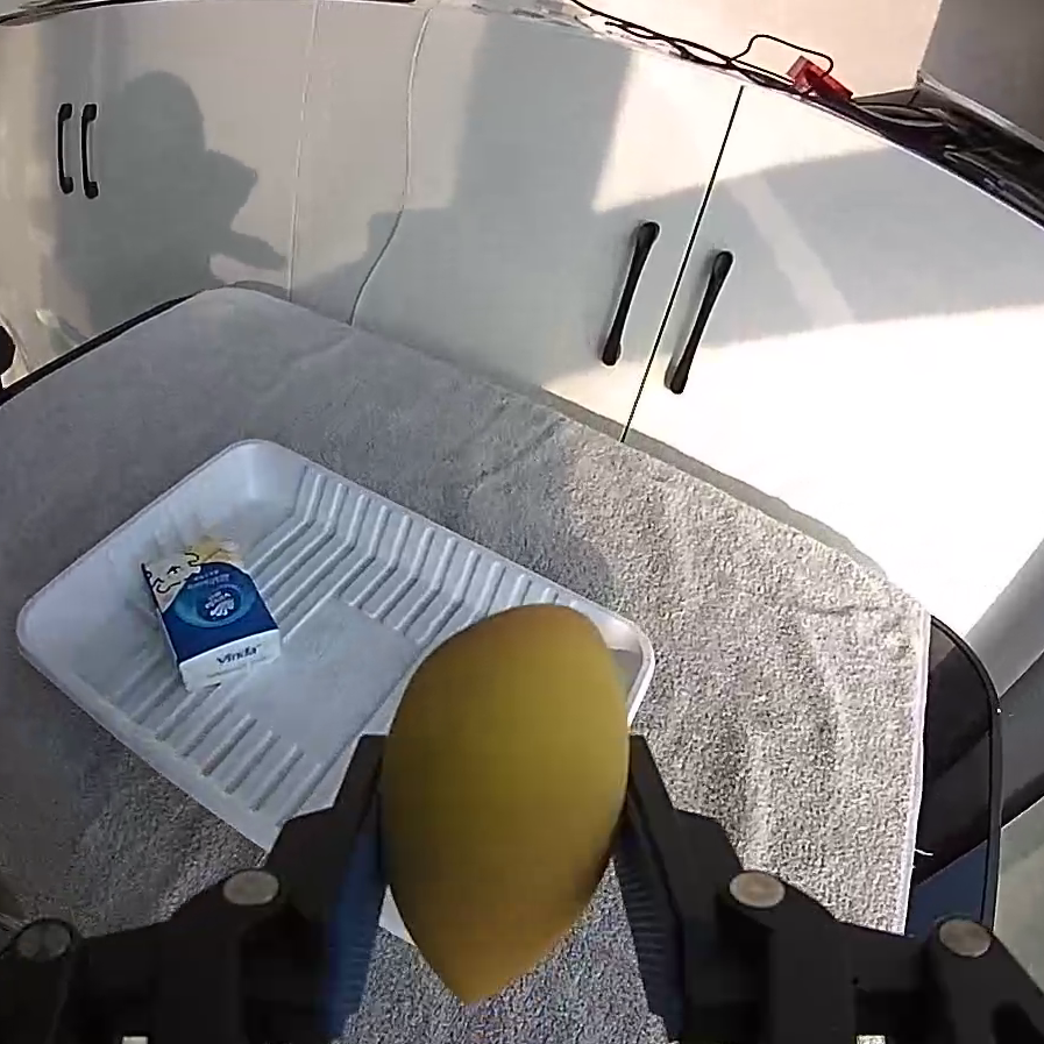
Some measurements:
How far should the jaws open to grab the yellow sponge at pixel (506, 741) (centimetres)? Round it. 3
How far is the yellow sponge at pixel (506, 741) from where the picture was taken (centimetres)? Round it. 9
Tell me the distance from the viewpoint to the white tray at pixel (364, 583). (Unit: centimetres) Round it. 39
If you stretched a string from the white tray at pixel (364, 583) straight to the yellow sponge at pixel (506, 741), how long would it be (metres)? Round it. 0.31
